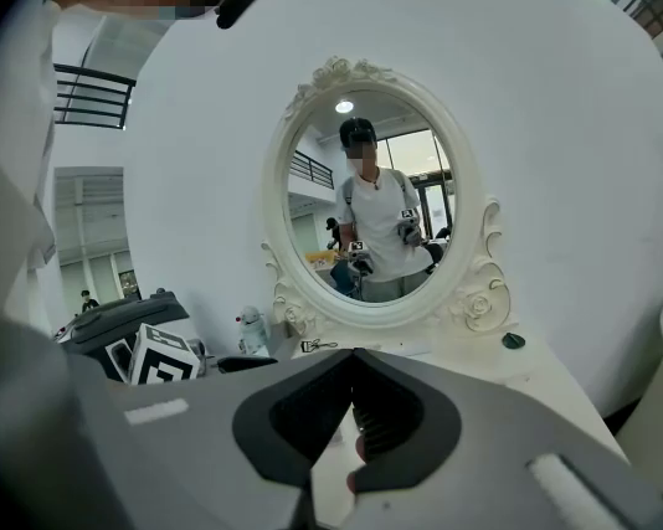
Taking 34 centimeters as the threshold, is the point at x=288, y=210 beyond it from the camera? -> yep
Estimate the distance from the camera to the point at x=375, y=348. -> around 43.5 centimeters
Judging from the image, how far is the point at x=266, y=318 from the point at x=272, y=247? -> around 26.4 centimeters
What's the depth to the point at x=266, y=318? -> around 64.1 centimeters
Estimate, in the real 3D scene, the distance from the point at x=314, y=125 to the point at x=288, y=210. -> around 24.8 centimeters
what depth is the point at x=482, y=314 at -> around 34.0 centimeters
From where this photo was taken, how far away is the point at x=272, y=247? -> around 53.9 centimeters
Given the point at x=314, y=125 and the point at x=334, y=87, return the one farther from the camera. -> the point at x=314, y=125
